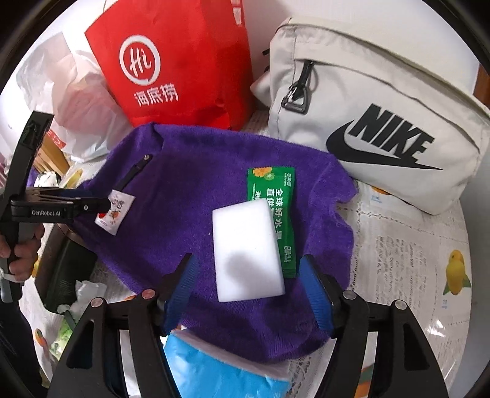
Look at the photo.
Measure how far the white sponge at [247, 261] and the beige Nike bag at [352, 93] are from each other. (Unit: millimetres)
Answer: 182
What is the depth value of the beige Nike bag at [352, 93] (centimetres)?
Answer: 13.8
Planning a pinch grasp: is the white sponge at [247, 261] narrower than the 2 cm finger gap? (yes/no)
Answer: no
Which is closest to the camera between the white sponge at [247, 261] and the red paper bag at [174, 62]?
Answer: white sponge
